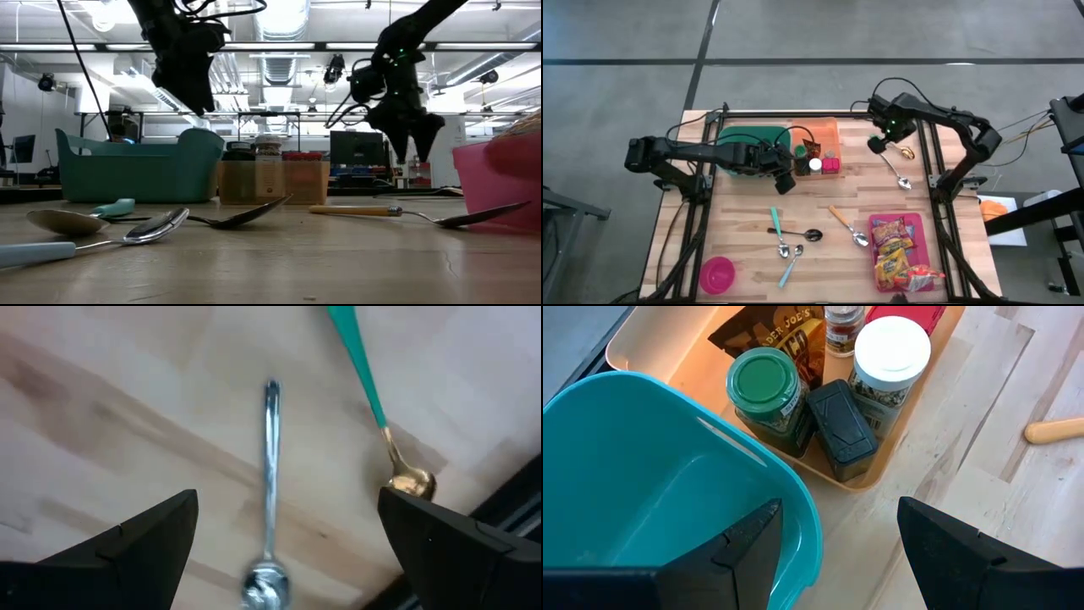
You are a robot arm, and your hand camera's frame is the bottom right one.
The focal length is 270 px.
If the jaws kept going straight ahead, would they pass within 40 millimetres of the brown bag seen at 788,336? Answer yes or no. No
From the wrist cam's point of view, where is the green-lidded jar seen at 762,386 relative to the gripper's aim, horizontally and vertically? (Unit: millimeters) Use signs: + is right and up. -43, 41
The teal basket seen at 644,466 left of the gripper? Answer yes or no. Yes
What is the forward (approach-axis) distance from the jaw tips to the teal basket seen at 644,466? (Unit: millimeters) 126
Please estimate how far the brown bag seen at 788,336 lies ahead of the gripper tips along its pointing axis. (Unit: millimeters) 118
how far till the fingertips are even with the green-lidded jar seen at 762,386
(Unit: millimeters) 73
